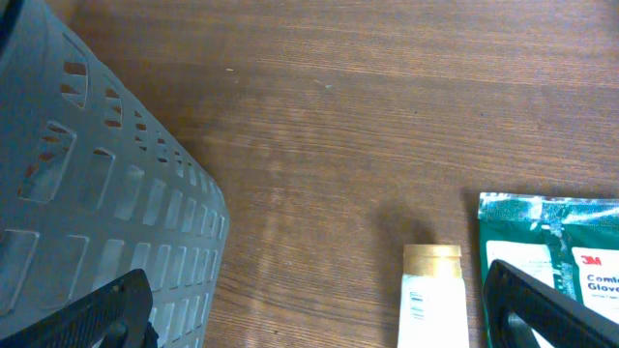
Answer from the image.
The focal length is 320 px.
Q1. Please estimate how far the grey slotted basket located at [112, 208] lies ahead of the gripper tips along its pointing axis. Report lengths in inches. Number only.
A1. 2.1

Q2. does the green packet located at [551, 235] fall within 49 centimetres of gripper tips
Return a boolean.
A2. True

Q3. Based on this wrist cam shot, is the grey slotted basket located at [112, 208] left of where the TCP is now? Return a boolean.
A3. True

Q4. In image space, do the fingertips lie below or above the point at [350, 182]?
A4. Below

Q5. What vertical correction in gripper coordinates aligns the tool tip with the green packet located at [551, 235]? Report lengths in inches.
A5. 3.9 down

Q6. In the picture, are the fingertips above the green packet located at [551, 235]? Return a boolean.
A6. False

